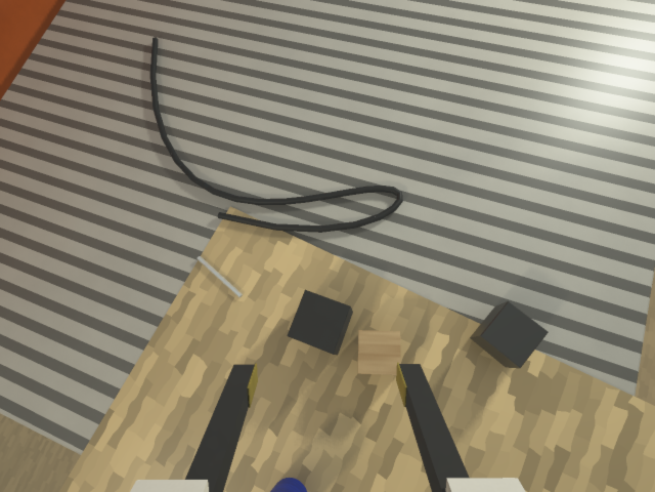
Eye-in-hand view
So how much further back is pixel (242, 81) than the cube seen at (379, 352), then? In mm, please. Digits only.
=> 119
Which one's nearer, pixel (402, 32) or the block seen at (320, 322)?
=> block seen at (320, 322)
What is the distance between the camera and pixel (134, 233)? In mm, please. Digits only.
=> 348
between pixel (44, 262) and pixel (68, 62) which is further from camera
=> pixel (68, 62)
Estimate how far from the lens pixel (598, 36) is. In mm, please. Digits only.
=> 348
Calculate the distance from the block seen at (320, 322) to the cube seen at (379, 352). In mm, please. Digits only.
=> 45
